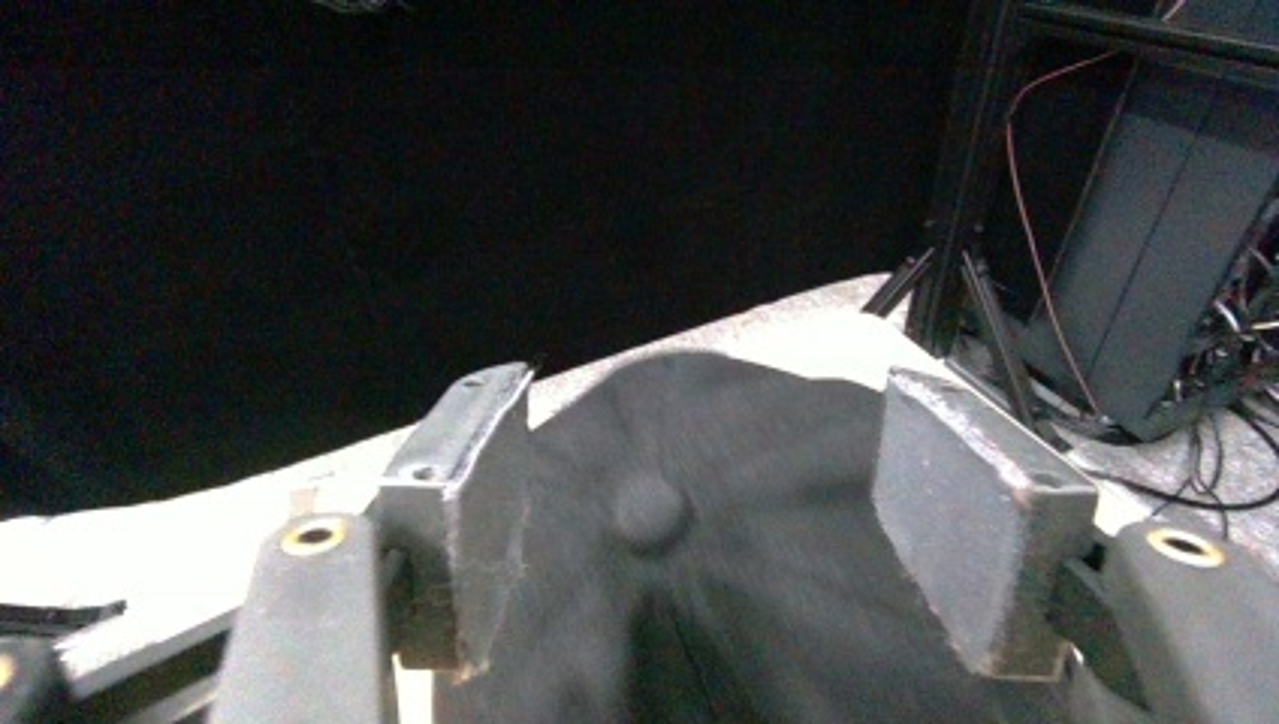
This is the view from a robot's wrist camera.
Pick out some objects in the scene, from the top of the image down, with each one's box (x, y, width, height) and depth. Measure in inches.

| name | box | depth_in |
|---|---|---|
| black metal stand | [863, 0, 416, 425] | 49.0 |
| black curtain | [0, 0, 962, 513] | 36.4 |
| black computer tower | [1004, 0, 275, 440] | 41.3 |
| black plastic part | [863, 247, 72, 70] | 55.3 |
| black plastic part | [962, 253, 73, 175] | 54.6 |
| black cable | [1149, 413, 82, 127] | 48.8 |

